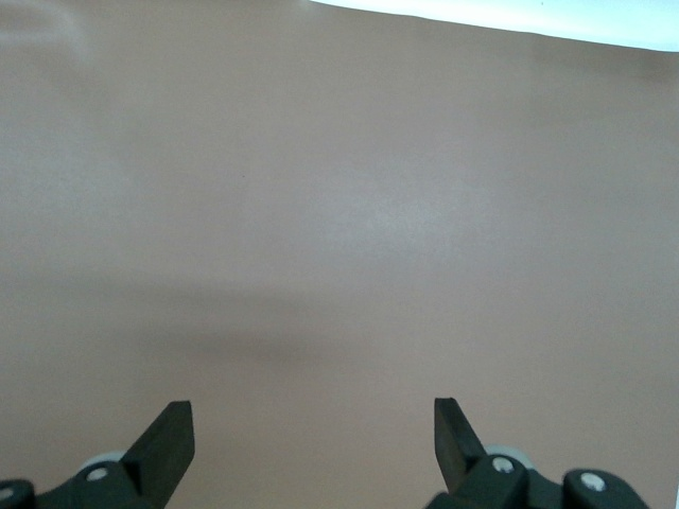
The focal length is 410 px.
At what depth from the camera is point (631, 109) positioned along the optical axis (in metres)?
0.657

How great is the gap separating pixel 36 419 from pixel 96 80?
0.539 metres

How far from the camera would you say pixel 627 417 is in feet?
2.188

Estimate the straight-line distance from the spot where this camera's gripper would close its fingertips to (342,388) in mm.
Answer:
512

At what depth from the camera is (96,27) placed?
629 millimetres

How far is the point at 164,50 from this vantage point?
0.633 m

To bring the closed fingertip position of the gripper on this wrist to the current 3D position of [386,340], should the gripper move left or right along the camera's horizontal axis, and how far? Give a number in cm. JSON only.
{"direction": "right", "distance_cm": 8.2}

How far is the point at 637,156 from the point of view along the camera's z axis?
65.8 cm

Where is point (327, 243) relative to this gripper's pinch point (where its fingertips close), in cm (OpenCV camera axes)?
(-1.2, -8.0, 48.3)

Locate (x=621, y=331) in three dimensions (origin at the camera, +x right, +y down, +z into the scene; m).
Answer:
(0.455, 0.123, 0.663)

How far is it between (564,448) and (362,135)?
605 mm

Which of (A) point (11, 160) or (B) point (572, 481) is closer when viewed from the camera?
(B) point (572, 481)

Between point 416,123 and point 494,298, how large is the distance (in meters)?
0.305

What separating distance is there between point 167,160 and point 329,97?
272 millimetres

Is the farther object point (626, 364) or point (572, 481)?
point (626, 364)

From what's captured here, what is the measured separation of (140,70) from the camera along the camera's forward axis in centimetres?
63.3

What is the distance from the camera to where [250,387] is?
0.648 m

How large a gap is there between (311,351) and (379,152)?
332mm

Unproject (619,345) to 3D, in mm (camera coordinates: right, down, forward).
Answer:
(452, 145, 664)

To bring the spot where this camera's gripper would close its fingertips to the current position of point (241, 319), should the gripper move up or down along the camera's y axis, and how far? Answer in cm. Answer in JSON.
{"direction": "down", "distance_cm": 4.0}

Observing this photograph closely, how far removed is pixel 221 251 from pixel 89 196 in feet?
0.728

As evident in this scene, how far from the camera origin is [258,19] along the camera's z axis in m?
0.636

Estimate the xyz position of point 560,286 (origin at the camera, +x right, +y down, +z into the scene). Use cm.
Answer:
(35.3, 5.0, 65.9)

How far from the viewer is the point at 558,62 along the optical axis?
2.142 feet

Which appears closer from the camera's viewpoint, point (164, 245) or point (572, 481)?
point (572, 481)
